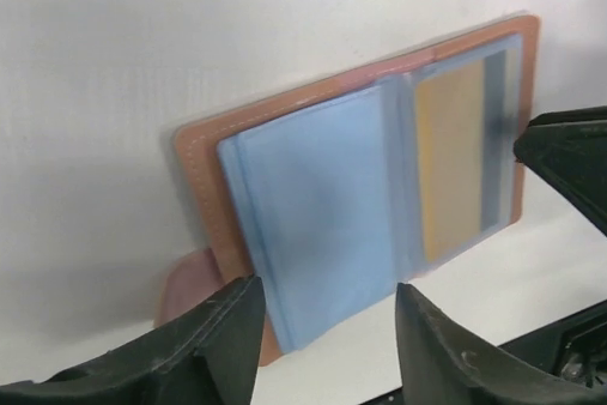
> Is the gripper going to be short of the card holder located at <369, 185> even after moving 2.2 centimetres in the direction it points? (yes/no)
yes
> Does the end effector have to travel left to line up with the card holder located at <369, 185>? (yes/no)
no
